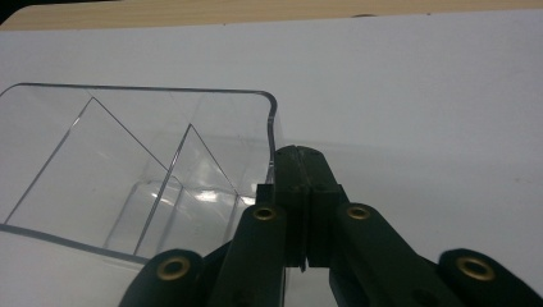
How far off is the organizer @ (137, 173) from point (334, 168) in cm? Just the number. 14.6
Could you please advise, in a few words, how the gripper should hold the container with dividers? Gently pinch one thin wall.
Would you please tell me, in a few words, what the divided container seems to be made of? Clear, rigid plastic.
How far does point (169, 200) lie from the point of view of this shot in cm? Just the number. 19.1
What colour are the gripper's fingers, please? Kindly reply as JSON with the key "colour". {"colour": "black"}
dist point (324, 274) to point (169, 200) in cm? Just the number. 11.2
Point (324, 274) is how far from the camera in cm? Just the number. 15.6
